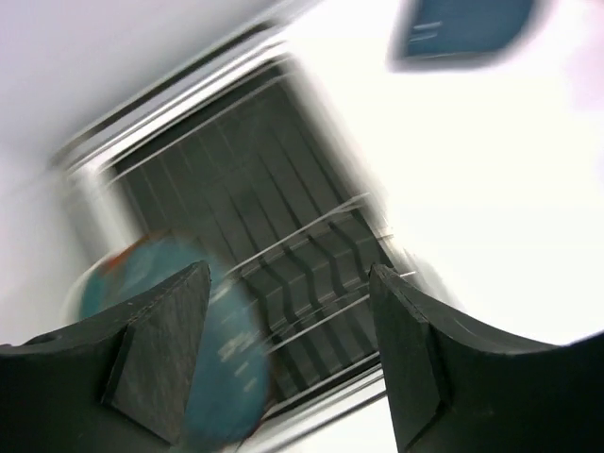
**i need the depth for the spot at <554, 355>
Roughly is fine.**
4 centimetres

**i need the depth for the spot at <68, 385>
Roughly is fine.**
6 centimetres

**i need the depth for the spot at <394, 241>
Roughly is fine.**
46 centimetres

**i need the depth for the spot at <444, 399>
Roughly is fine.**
7 centimetres

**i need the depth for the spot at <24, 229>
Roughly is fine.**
53 centimetres

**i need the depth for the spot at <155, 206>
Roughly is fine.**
51 centimetres

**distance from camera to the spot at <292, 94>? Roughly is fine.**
52 centimetres

